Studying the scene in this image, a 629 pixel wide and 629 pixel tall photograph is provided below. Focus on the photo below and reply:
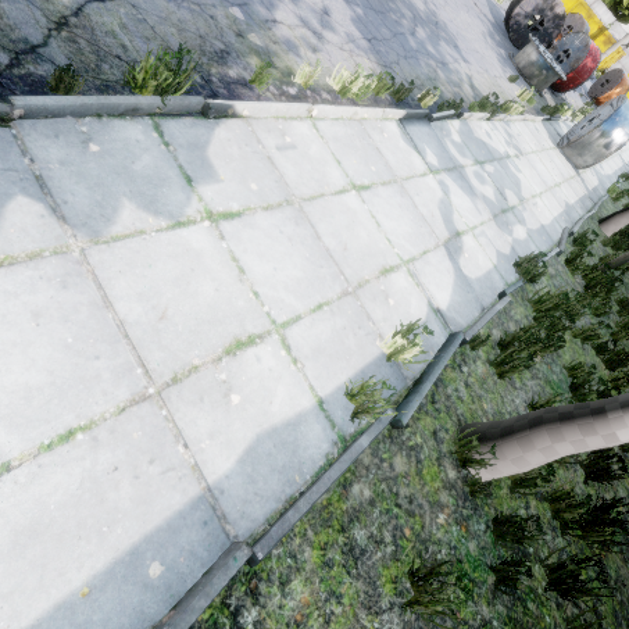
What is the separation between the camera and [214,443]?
2.78 meters

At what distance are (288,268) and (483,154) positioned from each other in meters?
6.14

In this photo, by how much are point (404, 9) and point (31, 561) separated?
11.2m

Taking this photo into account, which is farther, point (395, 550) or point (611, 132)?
point (611, 132)

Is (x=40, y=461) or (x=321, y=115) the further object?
(x=321, y=115)

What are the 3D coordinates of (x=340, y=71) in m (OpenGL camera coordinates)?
(0.38, 3.46, -5.94)

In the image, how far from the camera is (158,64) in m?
3.46

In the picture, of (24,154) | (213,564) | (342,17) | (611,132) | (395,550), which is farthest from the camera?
(611,132)

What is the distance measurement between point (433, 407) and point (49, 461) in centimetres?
295

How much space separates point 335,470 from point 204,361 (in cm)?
110

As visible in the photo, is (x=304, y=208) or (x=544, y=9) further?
(x=544, y=9)

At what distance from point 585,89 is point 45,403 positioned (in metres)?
32.3

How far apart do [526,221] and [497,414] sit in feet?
15.3

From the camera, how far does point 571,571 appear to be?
3.85 meters

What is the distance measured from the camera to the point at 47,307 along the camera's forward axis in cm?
254

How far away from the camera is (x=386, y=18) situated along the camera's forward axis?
8.20 meters

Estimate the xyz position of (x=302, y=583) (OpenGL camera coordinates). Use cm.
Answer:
(-6, -153, -276)

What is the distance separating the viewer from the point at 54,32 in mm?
3313

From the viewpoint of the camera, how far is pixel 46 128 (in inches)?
116

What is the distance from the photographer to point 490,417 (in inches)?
179

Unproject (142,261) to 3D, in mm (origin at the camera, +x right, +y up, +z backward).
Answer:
(-1116, 360, -2970)

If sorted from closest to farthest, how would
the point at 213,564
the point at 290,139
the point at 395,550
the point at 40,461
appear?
1. the point at 40,461
2. the point at 213,564
3. the point at 395,550
4. the point at 290,139

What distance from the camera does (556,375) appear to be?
579cm
